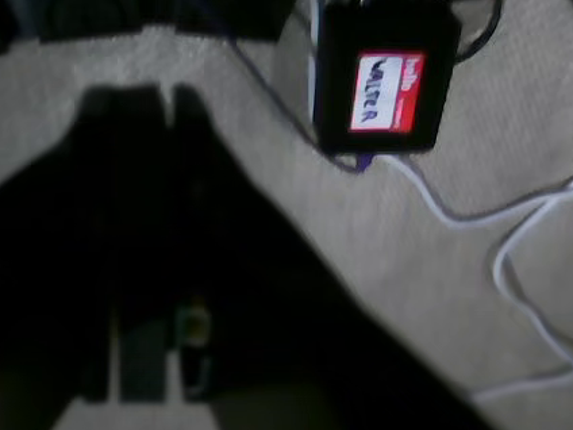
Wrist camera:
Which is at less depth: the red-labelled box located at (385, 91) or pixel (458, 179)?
red-labelled box located at (385, 91)
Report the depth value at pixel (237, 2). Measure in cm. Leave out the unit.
59.5
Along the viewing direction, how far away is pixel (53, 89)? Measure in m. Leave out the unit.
0.646
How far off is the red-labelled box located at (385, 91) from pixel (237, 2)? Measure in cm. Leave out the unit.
14.0
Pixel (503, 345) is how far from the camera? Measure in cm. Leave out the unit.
101.7
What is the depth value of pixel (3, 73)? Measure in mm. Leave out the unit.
625
